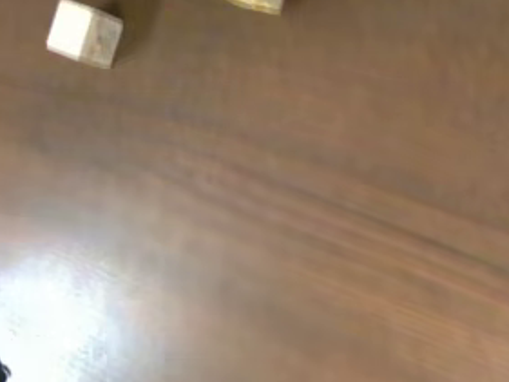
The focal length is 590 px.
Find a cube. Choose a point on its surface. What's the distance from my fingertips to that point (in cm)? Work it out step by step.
Where the fingertips would meet: at (274, 376), depth ≈ 9.5 cm
Cube: at (86, 29), depth ≈ 35.6 cm
Forward = object depth - fingertip depth = 35.6 - 9.5 = 26.1 cm
Right of the fingertips ≈ -11.5 cm
Down from the fingertips ≈ -11.4 cm
Straight-line distance = sqrt(forward^2 + right^2 + down^2) = sqrt(26.1^2 + (-11.5)^2 + (-11.4)^2) = 30.7 cm
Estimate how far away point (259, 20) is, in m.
0.34
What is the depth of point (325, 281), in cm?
31.2
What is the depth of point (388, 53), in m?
0.31
